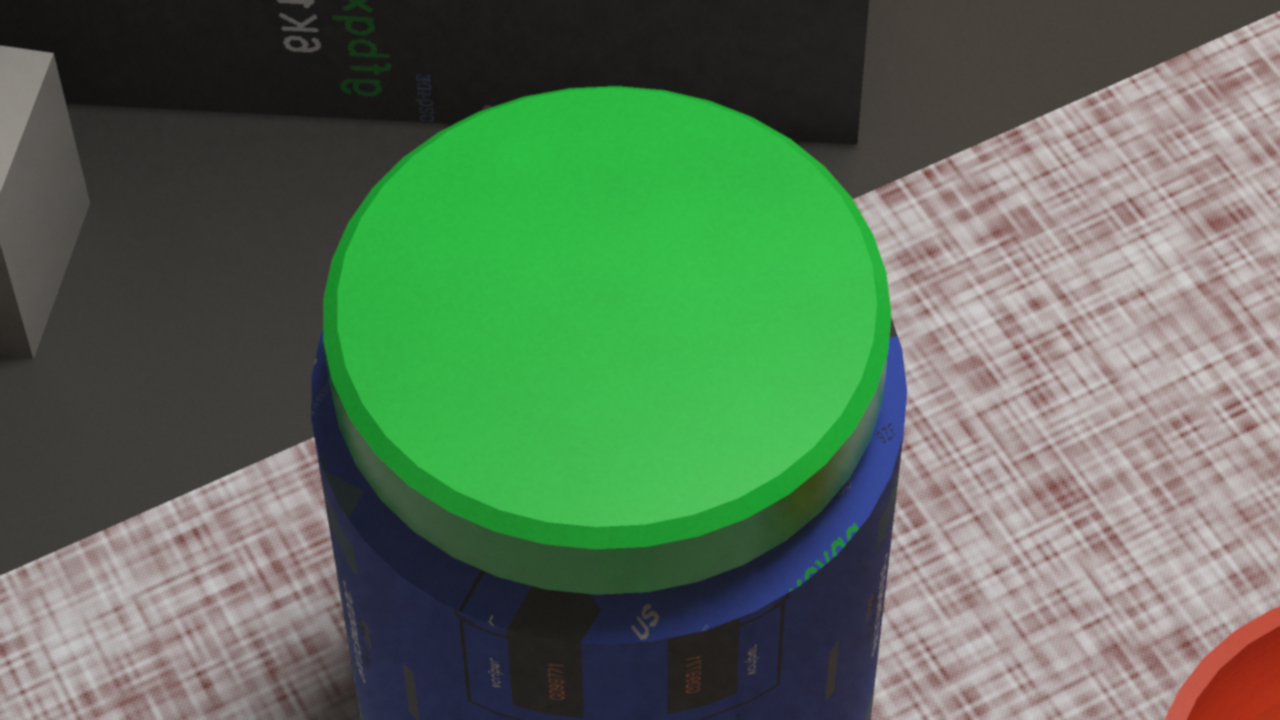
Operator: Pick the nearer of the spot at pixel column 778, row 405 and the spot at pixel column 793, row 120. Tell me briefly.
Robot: Closer: the spot at pixel column 778, row 405
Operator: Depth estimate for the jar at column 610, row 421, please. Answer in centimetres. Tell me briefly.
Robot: Roughly 39.7 cm.
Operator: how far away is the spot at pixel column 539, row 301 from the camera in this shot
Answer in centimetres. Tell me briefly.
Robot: Its depth is about 40.7 cm.
